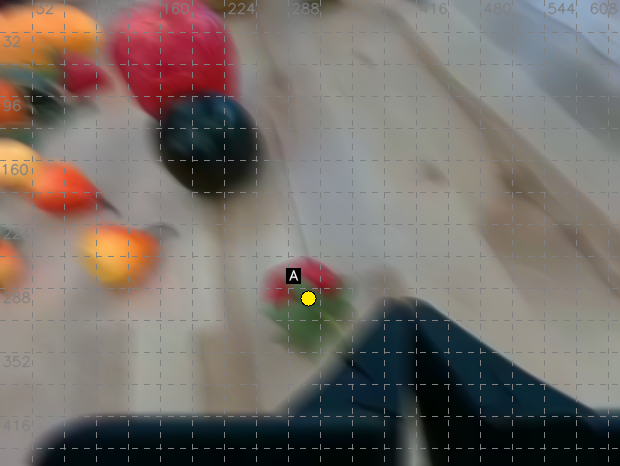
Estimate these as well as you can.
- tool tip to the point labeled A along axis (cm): 6.7
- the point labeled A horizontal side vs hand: left
